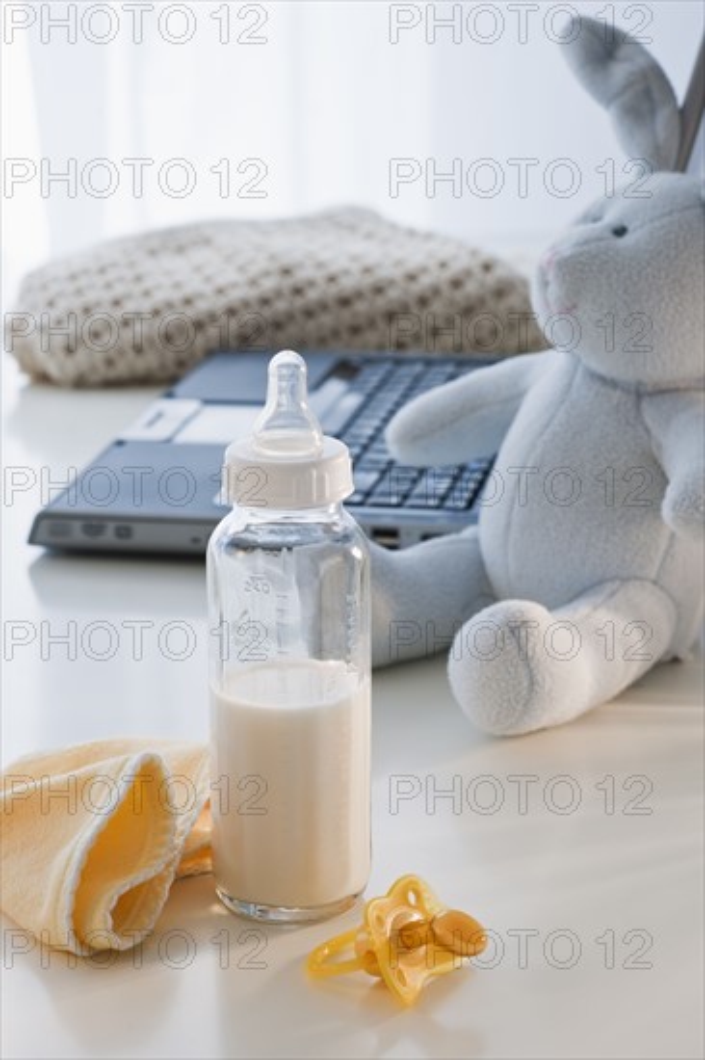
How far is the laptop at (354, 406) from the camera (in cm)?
159.9
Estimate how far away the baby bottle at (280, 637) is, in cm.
117.3
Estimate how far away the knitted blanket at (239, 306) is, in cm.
200.2
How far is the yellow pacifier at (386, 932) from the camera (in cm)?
115.1
